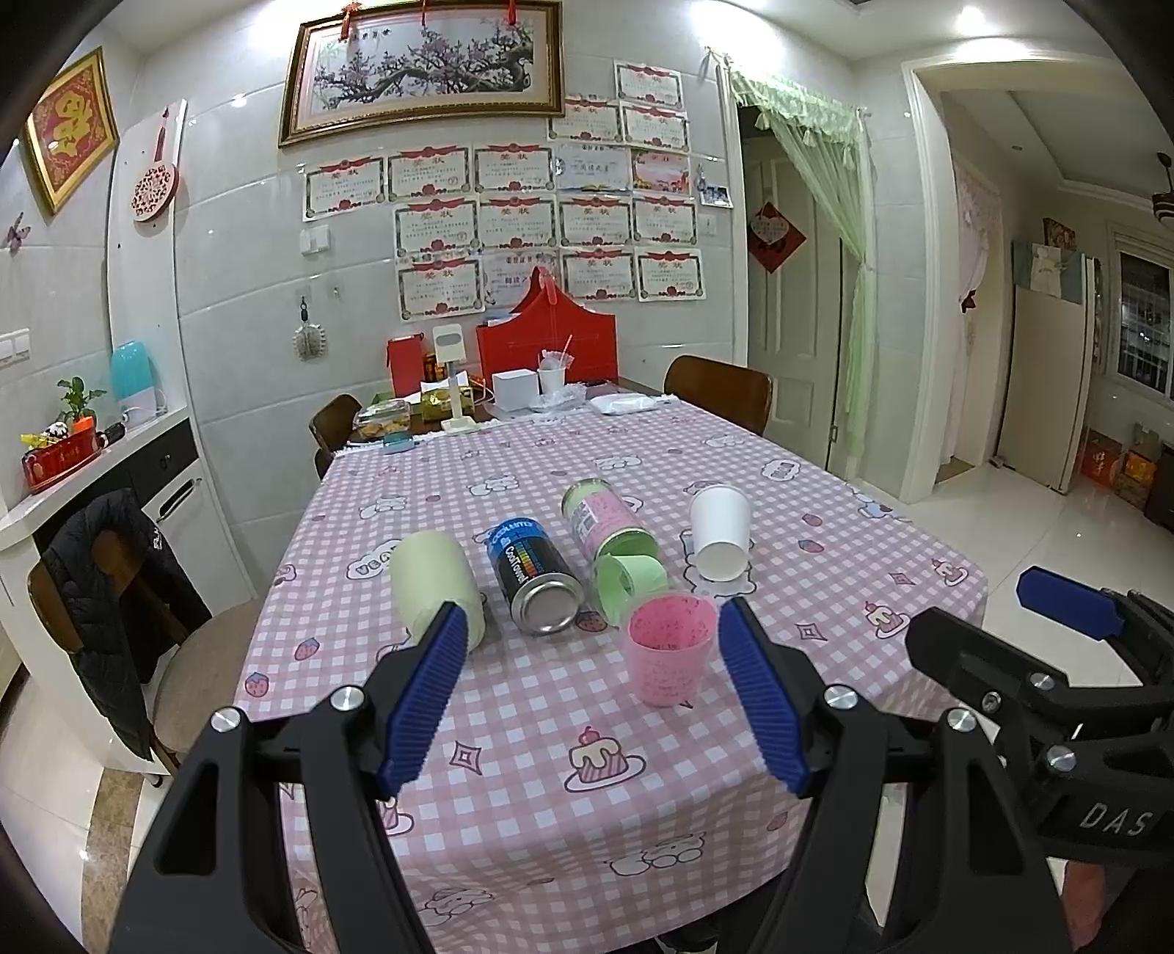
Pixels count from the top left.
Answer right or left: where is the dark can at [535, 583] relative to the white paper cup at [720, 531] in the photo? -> left
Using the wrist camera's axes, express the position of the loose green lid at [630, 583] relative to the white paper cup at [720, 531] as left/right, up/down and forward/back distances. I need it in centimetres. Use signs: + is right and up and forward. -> [-9.3, -3.6, -6.1]
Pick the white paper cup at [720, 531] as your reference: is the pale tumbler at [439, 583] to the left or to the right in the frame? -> left
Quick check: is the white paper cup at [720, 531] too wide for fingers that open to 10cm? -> No.
